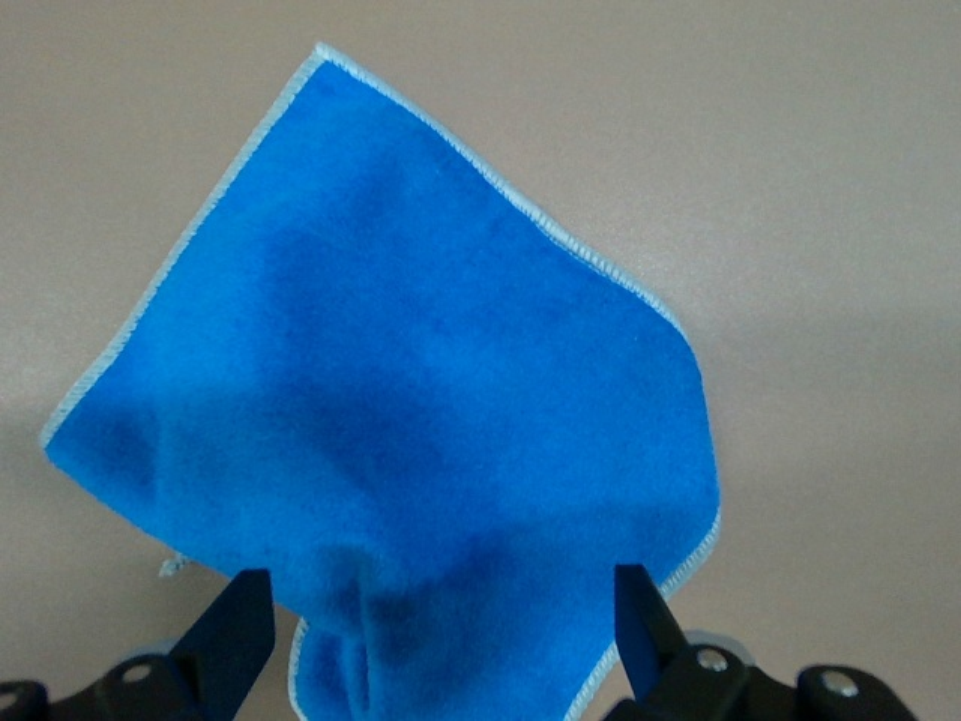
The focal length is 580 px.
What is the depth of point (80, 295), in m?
0.205
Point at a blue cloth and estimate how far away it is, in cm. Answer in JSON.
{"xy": [379, 389], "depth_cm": 20.1}
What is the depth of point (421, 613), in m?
0.192
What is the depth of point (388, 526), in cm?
19.0
